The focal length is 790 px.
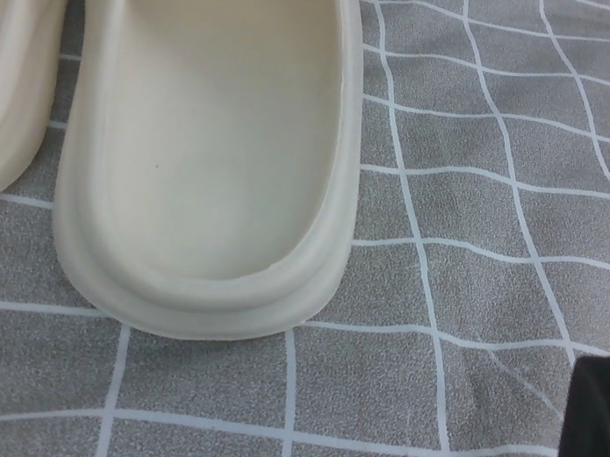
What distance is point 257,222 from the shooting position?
24.3cm

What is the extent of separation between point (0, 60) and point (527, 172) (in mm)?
200

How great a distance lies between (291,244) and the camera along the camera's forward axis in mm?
227

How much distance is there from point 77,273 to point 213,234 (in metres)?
0.041

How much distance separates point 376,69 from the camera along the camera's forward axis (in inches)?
13.45

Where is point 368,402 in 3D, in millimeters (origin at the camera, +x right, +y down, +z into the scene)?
(18, 50, 227)

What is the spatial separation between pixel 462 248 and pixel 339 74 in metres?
0.075

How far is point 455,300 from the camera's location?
0.859ft

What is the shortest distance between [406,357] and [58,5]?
17.3cm

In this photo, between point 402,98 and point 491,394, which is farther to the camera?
point 402,98

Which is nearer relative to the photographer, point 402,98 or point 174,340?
point 174,340

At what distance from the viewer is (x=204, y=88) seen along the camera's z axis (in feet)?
0.922

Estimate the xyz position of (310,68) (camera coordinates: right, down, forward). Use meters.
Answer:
(0.002, -0.059, 0.292)

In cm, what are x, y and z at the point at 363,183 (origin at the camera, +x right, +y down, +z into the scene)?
(2.2, -1.7, 29.3)

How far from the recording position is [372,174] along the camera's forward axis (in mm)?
297

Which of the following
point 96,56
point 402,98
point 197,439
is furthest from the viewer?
point 402,98

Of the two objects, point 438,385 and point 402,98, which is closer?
point 438,385

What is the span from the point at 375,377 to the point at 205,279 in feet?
0.189

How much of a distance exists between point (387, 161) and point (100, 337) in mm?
134

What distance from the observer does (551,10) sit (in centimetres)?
42.0

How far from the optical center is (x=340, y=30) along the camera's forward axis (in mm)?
273

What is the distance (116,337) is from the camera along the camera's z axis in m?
0.223

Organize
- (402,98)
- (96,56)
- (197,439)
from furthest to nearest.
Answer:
(402,98)
(96,56)
(197,439)
